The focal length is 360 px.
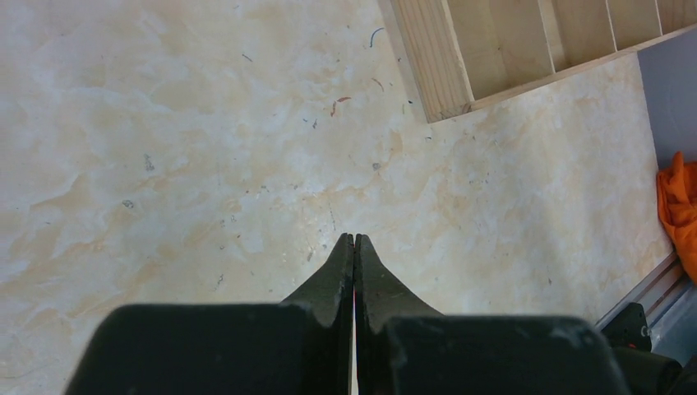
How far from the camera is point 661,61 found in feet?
1.665

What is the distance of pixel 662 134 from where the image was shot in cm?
50.5

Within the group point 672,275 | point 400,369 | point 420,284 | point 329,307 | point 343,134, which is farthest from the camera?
point 672,275

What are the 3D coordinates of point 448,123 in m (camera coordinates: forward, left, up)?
(0.313, -0.083, 0.066)

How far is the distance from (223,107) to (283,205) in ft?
0.241

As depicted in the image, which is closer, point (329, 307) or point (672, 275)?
point (329, 307)

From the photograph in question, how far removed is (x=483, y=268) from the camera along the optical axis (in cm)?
33.0

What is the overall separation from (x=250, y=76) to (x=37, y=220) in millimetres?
141

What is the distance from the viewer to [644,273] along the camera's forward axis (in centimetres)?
47.4

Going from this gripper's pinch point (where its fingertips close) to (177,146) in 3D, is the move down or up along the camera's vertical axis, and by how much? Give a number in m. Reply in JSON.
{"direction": "up", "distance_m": 0.050}

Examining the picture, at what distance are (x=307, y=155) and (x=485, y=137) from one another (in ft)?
0.593

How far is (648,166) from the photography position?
48.7cm

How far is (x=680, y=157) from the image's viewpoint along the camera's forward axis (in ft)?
1.615

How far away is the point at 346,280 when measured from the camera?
0.314 ft

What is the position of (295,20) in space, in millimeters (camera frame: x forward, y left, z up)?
(248, 41, 124)

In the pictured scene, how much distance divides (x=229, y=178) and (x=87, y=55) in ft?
0.325

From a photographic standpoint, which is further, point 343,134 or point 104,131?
point 343,134

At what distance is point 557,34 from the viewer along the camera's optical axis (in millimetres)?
386

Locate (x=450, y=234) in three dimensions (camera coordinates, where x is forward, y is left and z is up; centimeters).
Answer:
(31.2, -8.4, -3.2)

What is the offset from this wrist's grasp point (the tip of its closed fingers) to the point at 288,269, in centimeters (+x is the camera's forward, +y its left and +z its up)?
(9.3, 4.5, -3.0)

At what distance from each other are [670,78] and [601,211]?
0.259 m

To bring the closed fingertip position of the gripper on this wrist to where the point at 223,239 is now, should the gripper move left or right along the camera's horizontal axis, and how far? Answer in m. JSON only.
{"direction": "left", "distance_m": 0.082}

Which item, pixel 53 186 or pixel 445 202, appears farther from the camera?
pixel 445 202

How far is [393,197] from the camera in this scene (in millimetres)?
284

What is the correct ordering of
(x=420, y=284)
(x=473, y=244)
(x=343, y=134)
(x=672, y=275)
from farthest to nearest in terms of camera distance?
(x=672, y=275) → (x=473, y=244) → (x=420, y=284) → (x=343, y=134)

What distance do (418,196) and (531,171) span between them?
150mm

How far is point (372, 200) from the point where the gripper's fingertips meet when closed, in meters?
0.128
